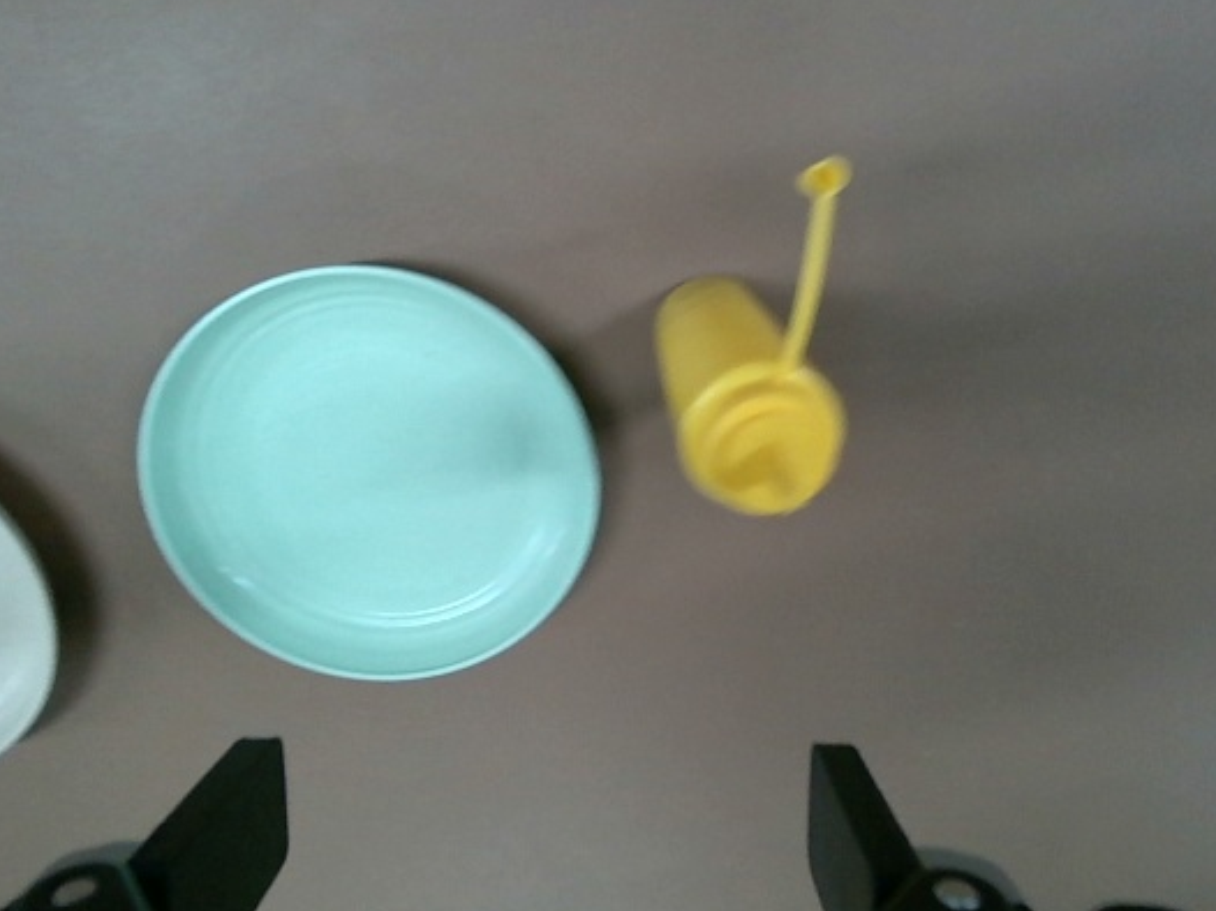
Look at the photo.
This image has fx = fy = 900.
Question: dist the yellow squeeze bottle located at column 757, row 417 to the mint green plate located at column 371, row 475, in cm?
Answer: Somewhere around 22.1 cm.

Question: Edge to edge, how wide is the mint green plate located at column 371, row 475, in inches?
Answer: Something like 7.8 in.

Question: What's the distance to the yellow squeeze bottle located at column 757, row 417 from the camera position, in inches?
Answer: I'd say 10.1 in.

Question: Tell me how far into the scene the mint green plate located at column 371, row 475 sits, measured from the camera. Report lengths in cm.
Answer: Close to 41.4 cm.

